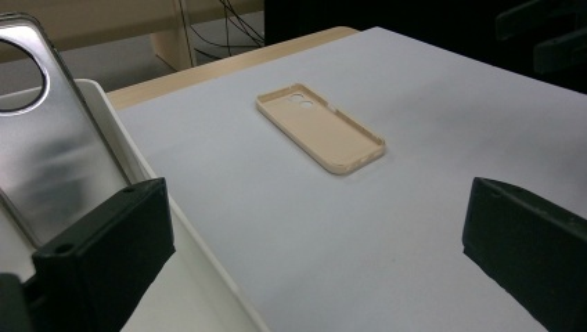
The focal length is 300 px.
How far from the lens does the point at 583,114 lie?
0.41 m

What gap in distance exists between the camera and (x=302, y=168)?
316 mm

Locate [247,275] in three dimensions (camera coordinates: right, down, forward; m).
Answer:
(-0.035, 0.082, 0.225)

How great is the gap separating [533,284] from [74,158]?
292mm

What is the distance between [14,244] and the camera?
0.23 m

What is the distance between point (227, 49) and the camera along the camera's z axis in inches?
81.89

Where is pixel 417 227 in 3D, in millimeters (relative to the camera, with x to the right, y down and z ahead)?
(110, 54, 265)

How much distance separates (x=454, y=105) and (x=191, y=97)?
0.37m

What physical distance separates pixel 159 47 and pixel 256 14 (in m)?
0.66

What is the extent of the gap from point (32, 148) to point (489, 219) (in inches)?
11.48

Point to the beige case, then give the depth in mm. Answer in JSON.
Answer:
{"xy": [319, 127], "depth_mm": 367}

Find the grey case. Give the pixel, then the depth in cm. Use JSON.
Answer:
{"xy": [42, 151], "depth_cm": 22.9}

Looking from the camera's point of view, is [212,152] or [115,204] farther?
[212,152]

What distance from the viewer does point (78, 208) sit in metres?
0.24

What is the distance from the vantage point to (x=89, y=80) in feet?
0.79

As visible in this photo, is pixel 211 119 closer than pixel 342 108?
Yes

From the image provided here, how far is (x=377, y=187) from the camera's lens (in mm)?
299

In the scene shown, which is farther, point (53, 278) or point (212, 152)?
point (212, 152)

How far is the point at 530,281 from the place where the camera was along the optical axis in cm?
7.1
